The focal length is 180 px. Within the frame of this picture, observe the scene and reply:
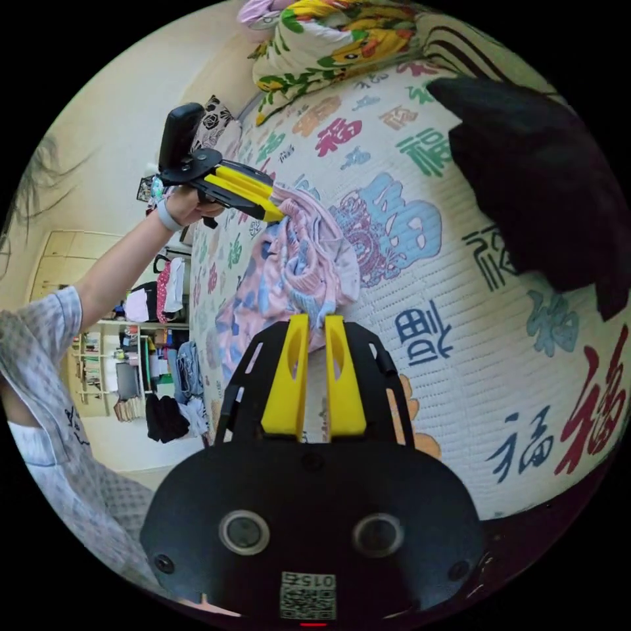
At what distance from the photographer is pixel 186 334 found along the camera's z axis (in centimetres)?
202.2

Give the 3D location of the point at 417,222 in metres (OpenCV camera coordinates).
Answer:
(0.116, -0.114, 0.181)

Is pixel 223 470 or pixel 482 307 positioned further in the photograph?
pixel 482 307

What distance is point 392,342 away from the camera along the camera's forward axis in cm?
20.0

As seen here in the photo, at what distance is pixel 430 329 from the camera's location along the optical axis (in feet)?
0.569

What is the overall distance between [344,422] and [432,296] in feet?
0.557

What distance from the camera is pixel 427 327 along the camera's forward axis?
0.577 feet

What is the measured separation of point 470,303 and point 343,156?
30.6 centimetres

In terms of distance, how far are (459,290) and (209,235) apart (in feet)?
3.129

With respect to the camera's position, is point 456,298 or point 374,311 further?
point 374,311

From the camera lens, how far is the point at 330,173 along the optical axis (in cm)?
26.3

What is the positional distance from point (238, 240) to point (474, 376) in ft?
1.895

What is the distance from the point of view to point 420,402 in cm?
17.3

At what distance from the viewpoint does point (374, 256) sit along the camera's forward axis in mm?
216

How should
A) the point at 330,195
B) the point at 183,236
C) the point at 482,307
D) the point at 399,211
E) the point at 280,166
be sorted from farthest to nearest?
1. the point at 183,236
2. the point at 280,166
3. the point at 330,195
4. the point at 399,211
5. the point at 482,307

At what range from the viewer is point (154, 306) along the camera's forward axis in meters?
1.333

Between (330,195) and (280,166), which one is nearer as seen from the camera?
(330,195)

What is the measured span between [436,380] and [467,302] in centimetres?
8.6

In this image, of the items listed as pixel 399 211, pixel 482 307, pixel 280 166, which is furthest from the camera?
pixel 280 166

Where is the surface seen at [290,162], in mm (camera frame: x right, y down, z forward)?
(-66, -371, 341)

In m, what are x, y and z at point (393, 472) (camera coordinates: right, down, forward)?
(0.022, 0.045, 0.041)

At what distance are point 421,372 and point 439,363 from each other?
21mm

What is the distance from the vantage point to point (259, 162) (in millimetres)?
448
